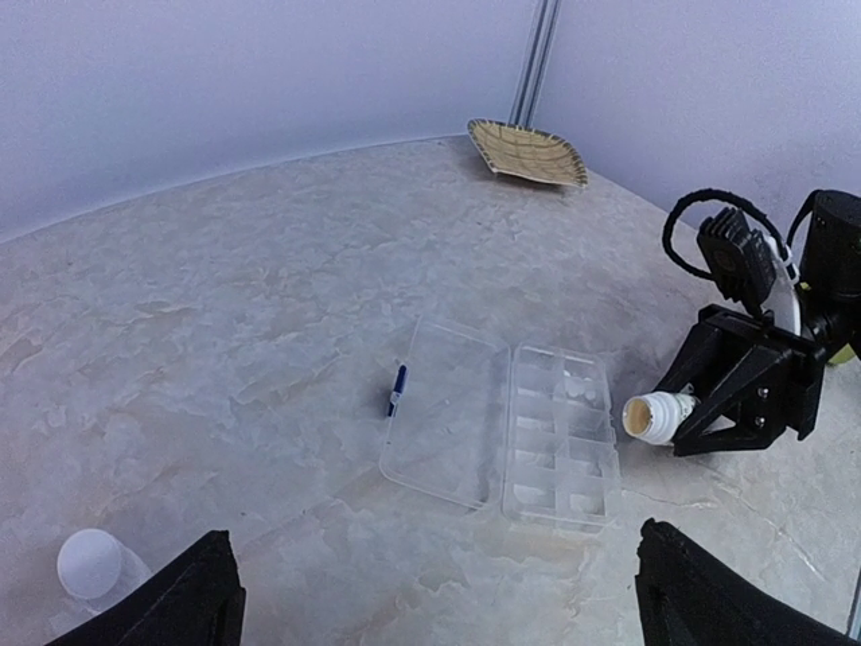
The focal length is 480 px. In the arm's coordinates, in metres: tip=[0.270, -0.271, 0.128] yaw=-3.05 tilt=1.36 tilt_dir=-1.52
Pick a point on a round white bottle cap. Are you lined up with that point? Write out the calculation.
Round white bottle cap: at (90, 555)
Going straight down, the gripper lands: below the image
Offset right in the image ≈ -0.127 m
Offset up in the image ≈ 0.012 m
Image right, in the arm's axes = (cos(yaw), sin(yaw)) = (cos(-3.05), sin(-3.05)) = (-0.996, -0.091)
Image up, in the arm's axes = (-sin(yaw), cos(yaw)) = (0.091, -0.996)
Move = offset right * image right + offset up * image up = -0.127 * (-0.996, -0.091) + 0.012 * (0.091, -0.996) = (0.128, 0.000) m
New position = tip + move = (0.270, -0.271) + (0.128, 0.000) = (0.398, -0.271) m
Length of the move = sqrt(0.128^2 + 0.000^2) = 0.128 m
Lined up (within 0.02 m)? 0.128 >= 0.02, so no
